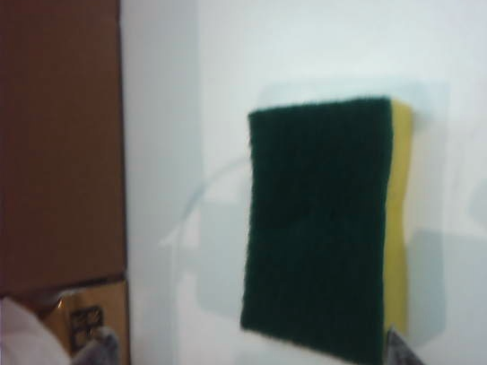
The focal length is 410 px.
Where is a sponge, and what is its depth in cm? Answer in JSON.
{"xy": [321, 156], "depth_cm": 17.7}
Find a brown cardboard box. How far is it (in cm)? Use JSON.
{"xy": [108, 299], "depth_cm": 27.4}
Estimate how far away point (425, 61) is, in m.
0.18
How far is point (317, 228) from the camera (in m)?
0.18
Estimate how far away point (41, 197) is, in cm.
24.7
